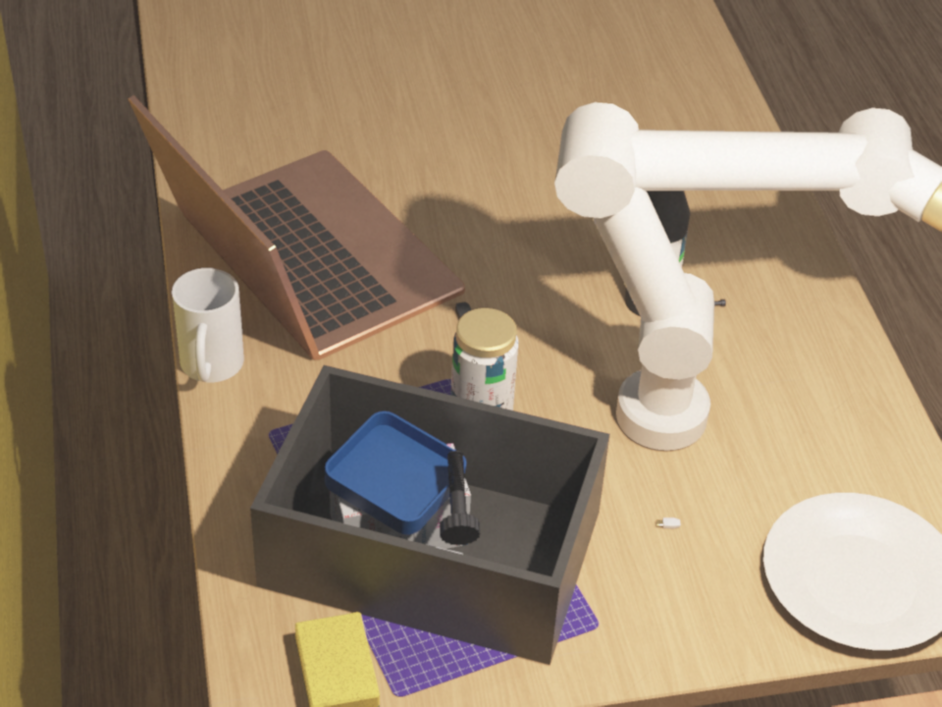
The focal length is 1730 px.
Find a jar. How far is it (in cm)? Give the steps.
Position in the image: (485, 357)
Endpoints: (481, 402), (488, 308)
Span in the image = √((488 − 481)² + (402 − 308)²) = 94 px
Real span ≈ 9.9 cm
Depth = focal length × real span ÷ span in the image = 1730 × 9.9 ÷ 94 = 182.2 cm
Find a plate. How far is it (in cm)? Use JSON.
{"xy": [858, 570], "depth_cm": 174.7}
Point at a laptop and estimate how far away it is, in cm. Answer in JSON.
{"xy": [316, 242], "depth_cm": 205.8}
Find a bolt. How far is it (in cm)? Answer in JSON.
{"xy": [458, 518], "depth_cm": 162.5}
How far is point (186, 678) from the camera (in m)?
2.563
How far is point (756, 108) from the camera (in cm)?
230.1
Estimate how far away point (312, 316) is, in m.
1.968
